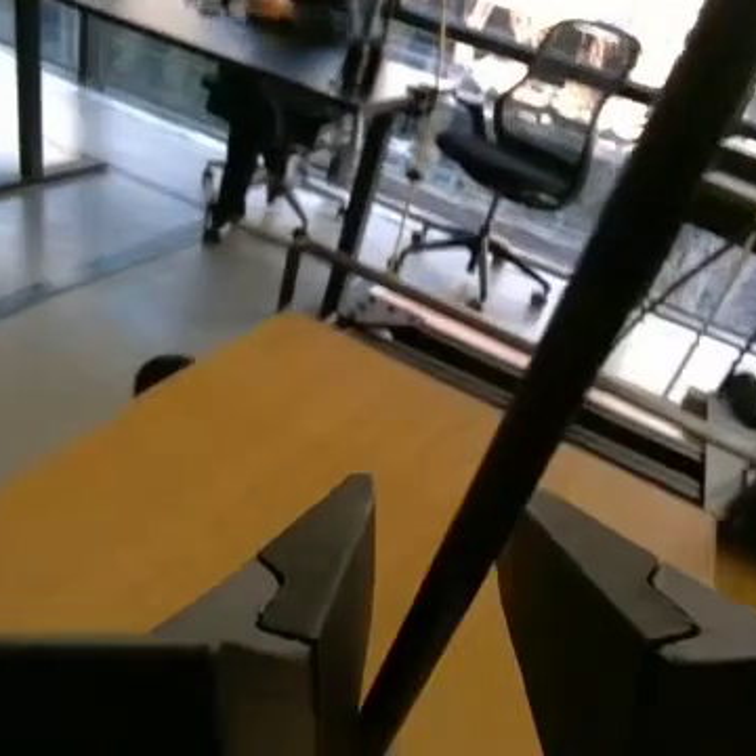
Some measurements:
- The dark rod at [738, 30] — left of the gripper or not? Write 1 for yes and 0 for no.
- 0
